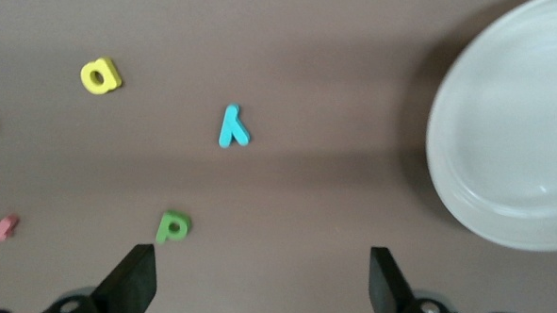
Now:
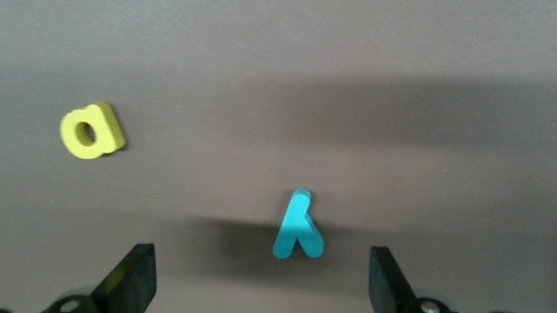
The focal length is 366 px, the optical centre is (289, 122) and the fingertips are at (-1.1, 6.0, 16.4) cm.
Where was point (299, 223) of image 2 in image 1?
[232, 124]
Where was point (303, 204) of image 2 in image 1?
[234, 112]
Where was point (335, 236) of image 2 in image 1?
[256, 131]
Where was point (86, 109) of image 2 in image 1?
[96, 62]
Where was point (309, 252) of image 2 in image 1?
[240, 141]
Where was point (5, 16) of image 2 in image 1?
[36, 6]
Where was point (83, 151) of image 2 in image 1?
[95, 89]
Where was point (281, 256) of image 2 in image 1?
[223, 146]
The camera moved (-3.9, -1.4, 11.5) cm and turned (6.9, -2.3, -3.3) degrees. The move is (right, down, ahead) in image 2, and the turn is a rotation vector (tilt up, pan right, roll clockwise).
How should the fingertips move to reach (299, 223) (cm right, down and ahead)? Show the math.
Match in image 1: (232, 124)
Lens distortion: small
Without the rotation = (232, 124) rotated by (-6.9, 2.3, 3.3) degrees = (245, 165)
Parallax in y = 165 - 223 = -58 px
Pixels from centre = 165 - 122 = 43 px
Depth = (focal length · move down - pixels from centre · move ahead) / parallax = (366 · (-1.4) - 43 · 11.5) / (-58) = (-512.4 - 494.5) / (-58) = -1006.9 / (-58) = 17.4 cm
Right of the camera = (x - centre x) · depth / focal length = (299 - 289) · 17.4 / 366 = 0.5 cm
Down from the camera = (y - centre y) · depth / focal length = (223 - 122) · 17.4 / 366 = 4.8 cm
From the fingertips = (right, down, depth) - fingertips = (0.5, 4.8, 17.4) - (-1.1, 6.0, 16.4) = (1.6, -1.2, 1.0) cm
Between the fingers? maybe
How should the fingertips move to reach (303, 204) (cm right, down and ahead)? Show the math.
Match in image 1: (234, 112)
Lens distortion: small
Without the rotation = (234, 112) rotated by (-6.9, 2.3, 3.3) degrees = (248, 153)
Parallax in x = 248 - 303 = -55 px
Pixels from centre = 248 - 289 = -41 px
Depth = (focal length · move right - pixels from centre · move ahead) / parallax = (366 · (-3.9) - (-41) · 11.5) / (-55) = (-1427.4 - (-471.5)) / (-55) = -955.9 / (-55) = 17.4 cm
Right of the camera = (x - centre x) · depth / focal length = (303 - 289) · 17.4 / 366 = 0.7 cm
Down from the camera = (y - centre y) · depth / focal length = (204 - 122) · 17.4 / 366 = 3.9 cm
From the fingertips = (right, down, depth) - fingertips = (0.7, 3.9, 17.4) - (-1.1, 6.0, 16.4) = (1.8, -2.1, 1.0) cm
Between the fingers? no
